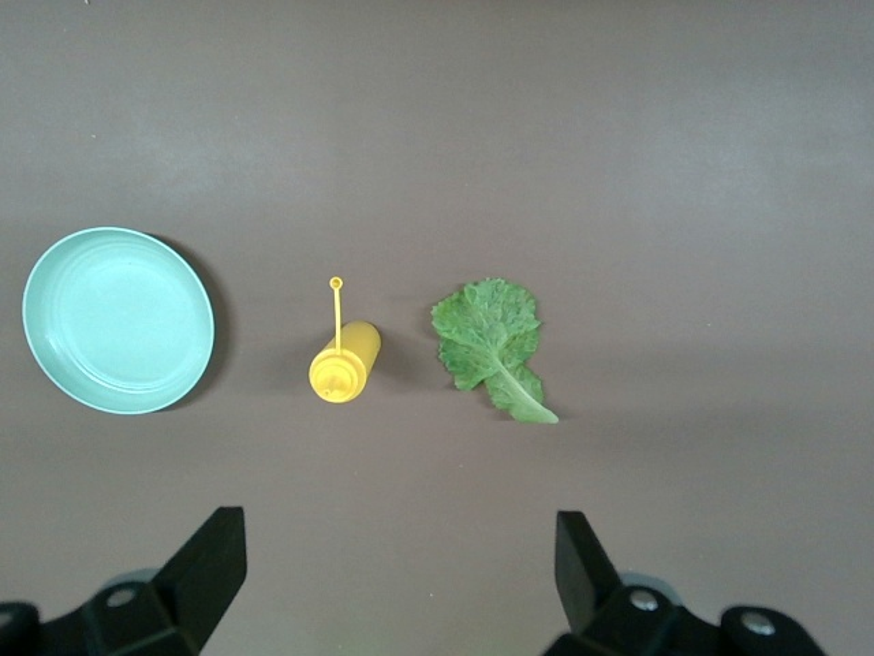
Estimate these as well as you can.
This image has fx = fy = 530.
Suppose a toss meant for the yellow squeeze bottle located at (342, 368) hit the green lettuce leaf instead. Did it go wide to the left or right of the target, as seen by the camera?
right

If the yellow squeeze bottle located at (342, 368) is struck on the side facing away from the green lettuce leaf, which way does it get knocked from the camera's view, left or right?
right

